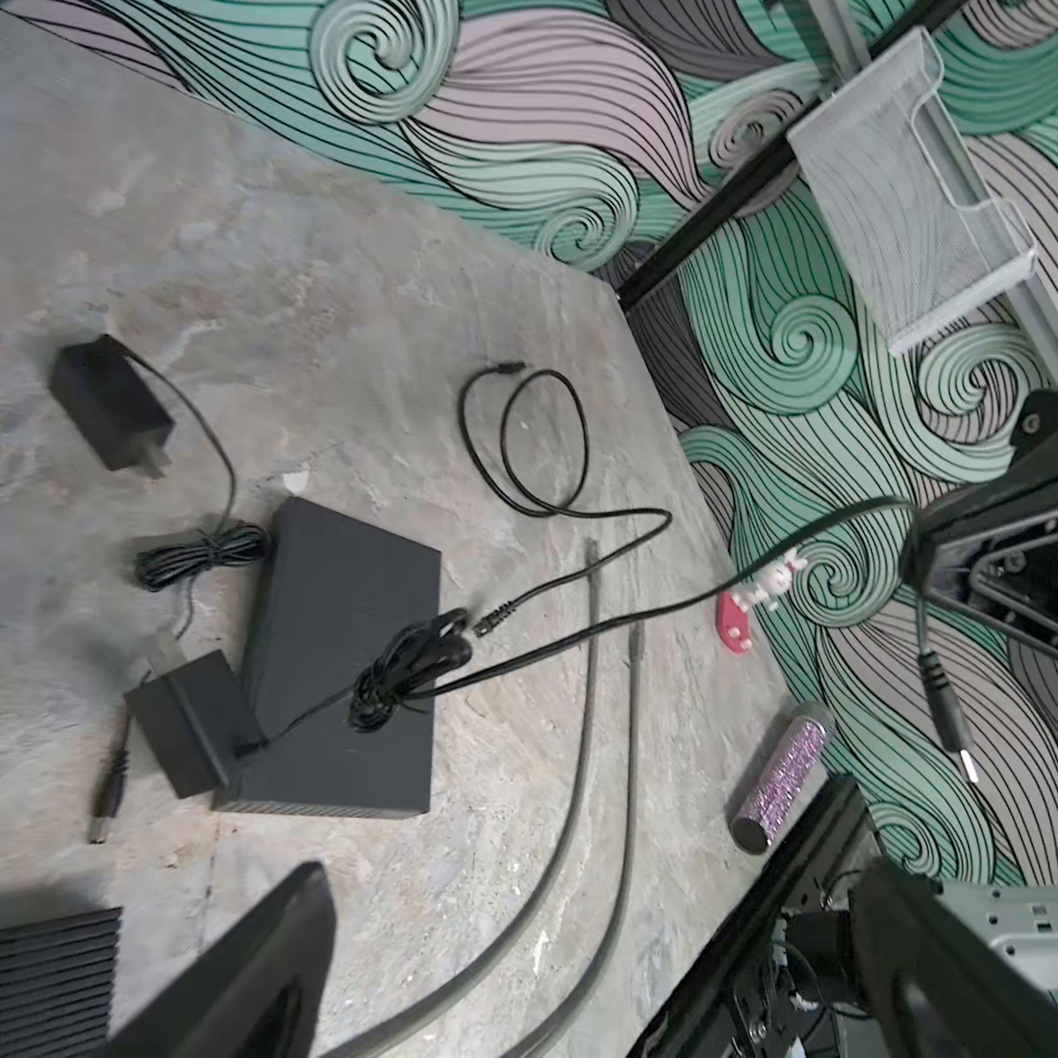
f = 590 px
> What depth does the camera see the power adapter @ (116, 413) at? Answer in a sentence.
The estimated depth of the power adapter @ (116, 413) from the camera is 29.2 cm.
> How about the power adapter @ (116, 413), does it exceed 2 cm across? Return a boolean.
true
